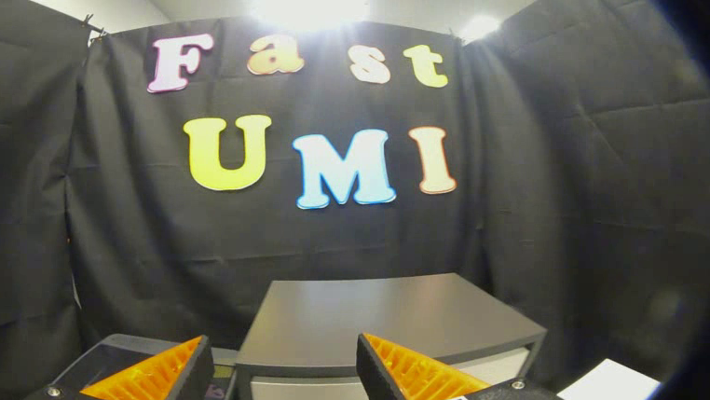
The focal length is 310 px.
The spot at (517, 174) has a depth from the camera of 42.7 in.
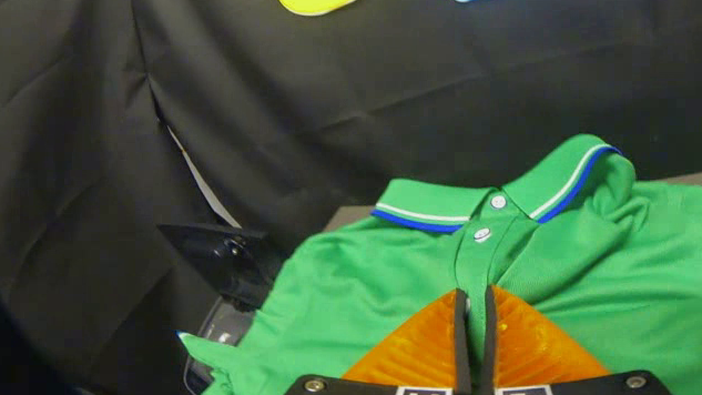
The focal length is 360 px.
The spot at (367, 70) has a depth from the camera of 30.3 in.
